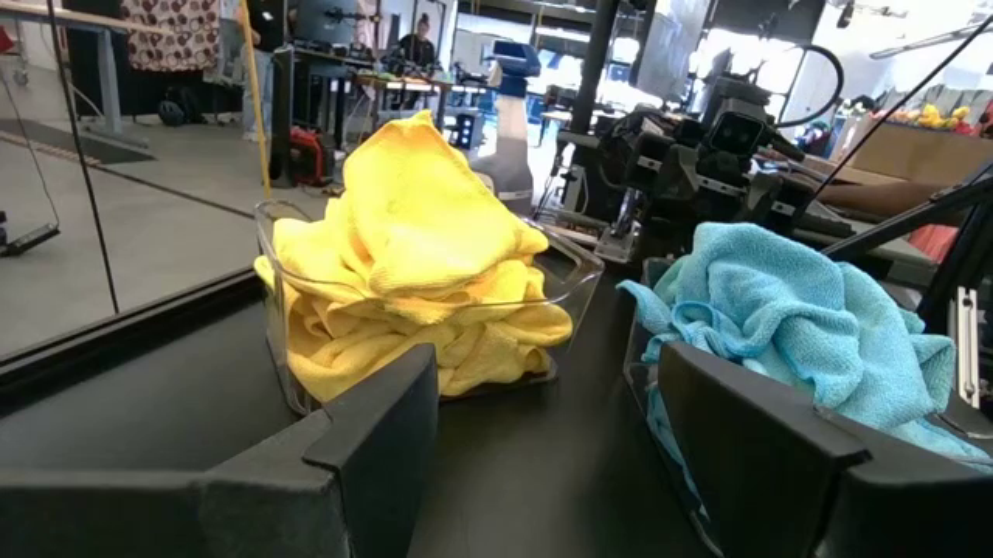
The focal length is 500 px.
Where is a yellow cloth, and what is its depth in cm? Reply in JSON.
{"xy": [411, 273], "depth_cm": 29.5}
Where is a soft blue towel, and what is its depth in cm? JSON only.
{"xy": [778, 309], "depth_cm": 28.5}
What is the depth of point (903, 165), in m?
1.540
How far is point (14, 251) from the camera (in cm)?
229.6
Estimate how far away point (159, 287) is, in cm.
223.6
